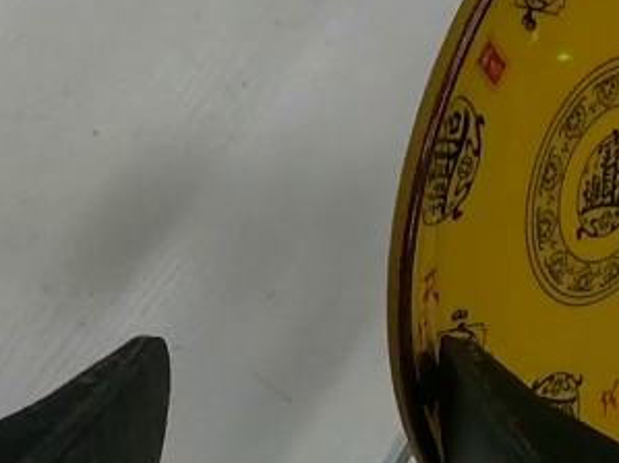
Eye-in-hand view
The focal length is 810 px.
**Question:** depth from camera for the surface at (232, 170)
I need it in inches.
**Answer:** about 15.7 in

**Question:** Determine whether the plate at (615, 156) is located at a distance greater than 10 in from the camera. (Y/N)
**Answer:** N

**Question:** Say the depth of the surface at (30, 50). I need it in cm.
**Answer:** about 34.8 cm

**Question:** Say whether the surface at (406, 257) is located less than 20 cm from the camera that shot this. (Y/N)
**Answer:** Y

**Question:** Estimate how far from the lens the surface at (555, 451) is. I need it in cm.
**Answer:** about 8.9 cm

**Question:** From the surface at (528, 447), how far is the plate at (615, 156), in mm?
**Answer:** about 101 mm

